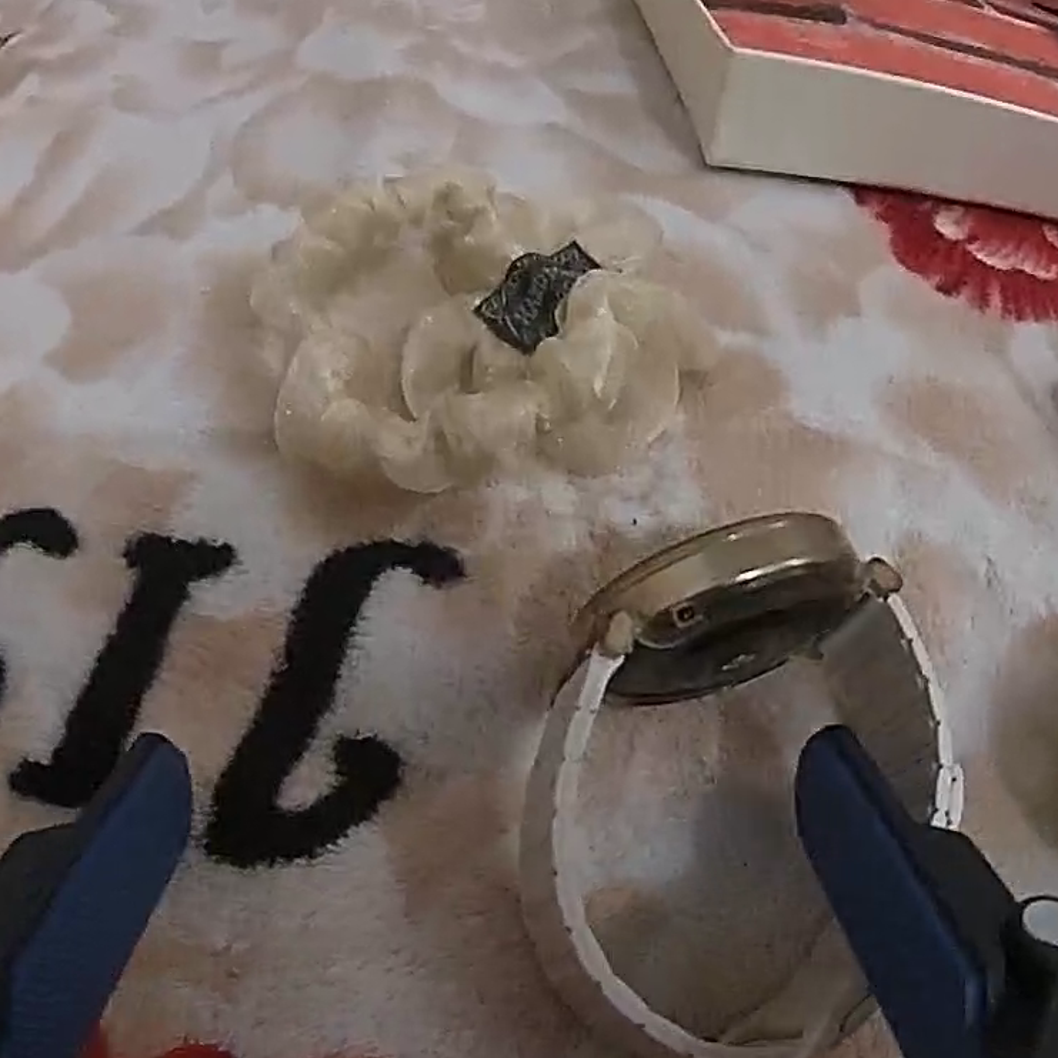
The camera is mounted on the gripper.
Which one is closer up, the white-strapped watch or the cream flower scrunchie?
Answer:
white-strapped watch
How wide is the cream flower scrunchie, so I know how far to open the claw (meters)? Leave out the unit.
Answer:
0.077
